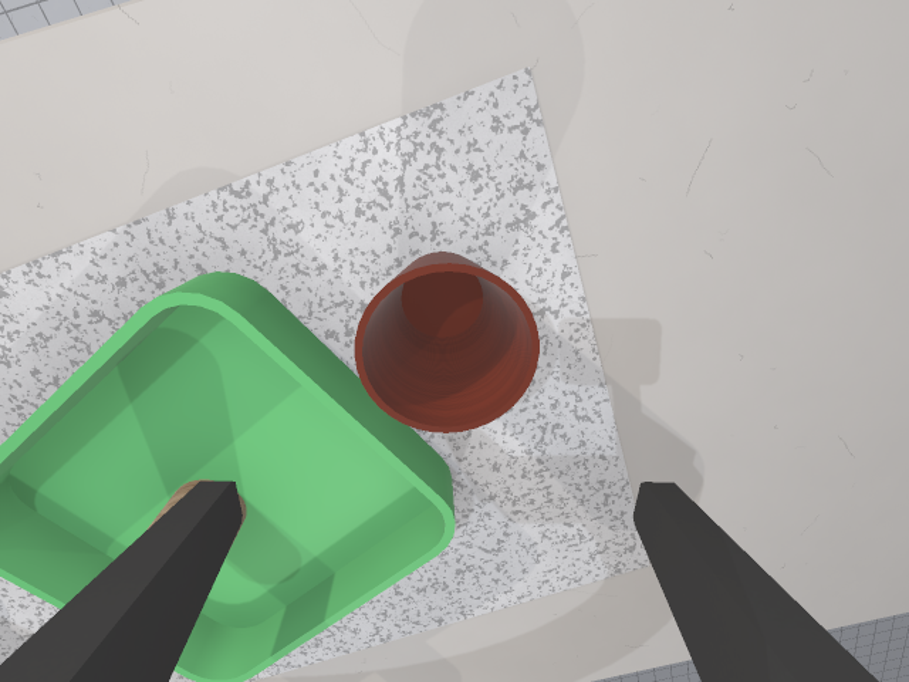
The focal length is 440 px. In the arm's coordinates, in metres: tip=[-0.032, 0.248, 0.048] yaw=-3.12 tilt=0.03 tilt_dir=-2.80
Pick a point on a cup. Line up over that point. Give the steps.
Cup: pixel (446, 345)
Where the gripper would land: (433, 308)
Offset right in the picture ≈ 0.007 m
Offset up in the picture ≈ -0.018 m
Picture right, in the arm's axes = (cos(yaw), sin(yaw)) = (cos(-3.12), sin(-3.12)) = (-1.000, -0.022)
Picture up, in the arm's axes = (-sin(yaw), cos(yaw)) = (0.022, -1.000)
Move = offset right * picture right + offset up * picture up = 0.007 * (-1.000, -0.022) + (-0.018) * (0.022, -1.000) = (-0.007, 0.018) m
Goal = tip + move = (-0.032, 0.248) + (-0.007, 0.018) = (-0.039, 0.266) m
Distance to move = sqrt((-0.007)^2 + 0.018^2) = 0.019 m
Already lined up (within 0.02 m)? 0.019 < 0.02, so yes
